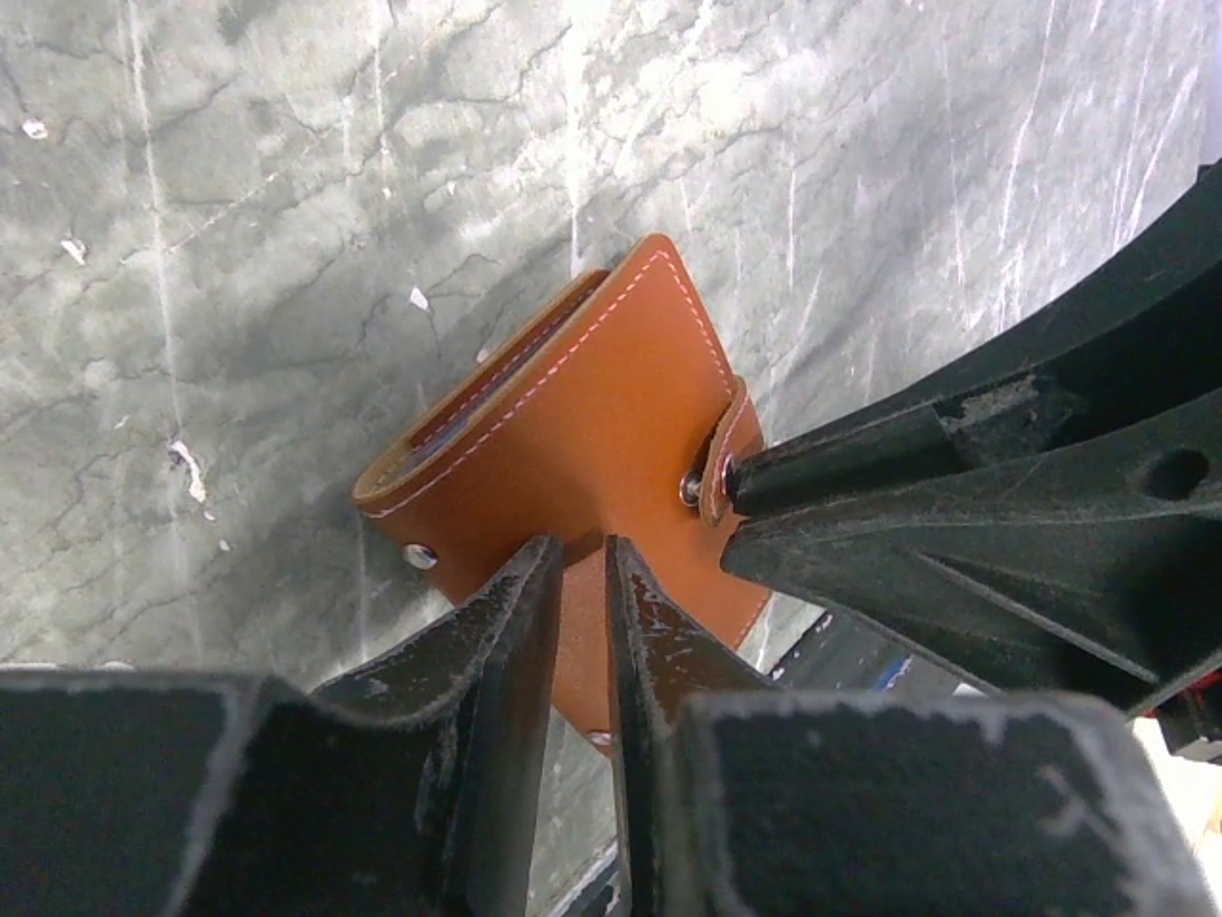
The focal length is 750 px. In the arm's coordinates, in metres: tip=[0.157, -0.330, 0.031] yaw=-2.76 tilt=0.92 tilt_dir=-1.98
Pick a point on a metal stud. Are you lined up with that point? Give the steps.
Metal stud: pixel (417, 554)
Spot straight below the gripper: (585, 545)
Offset right in the picture ≈ -0.035 m
Offset up in the picture ≈ 0.006 m
Picture right, in the arm's axes = (cos(yaw), sin(yaw)) = (cos(-2.76), sin(-2.76)) = (-0.928, -0.372)
Picture up, in the arm's axes = (-sin(yaw), cos(yaw)) = (0.372, -0.928)
Move = offset right * picture right + offset up * picture up = -0.035 * (-0.928, -0.372) + 0.006 * (0.372, -0.928) = (0.035, 0.007) m
Goal = tip + move = (0.157, -0.330) + (0.035, 0.007) = (0.192, -0.323) m
Length of the move = sqrt(0.035^2 + 0.007^2) = 0.036 m
Lined up (within 0.02 m)? 0.036 >= 0.02, so no
